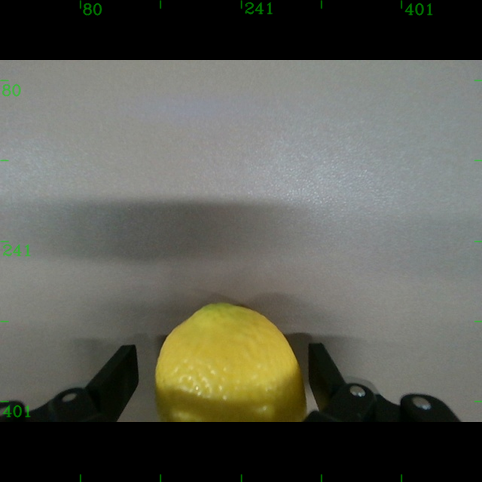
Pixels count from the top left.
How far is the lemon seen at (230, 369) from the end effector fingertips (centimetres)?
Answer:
5.8 cm in a straight line.
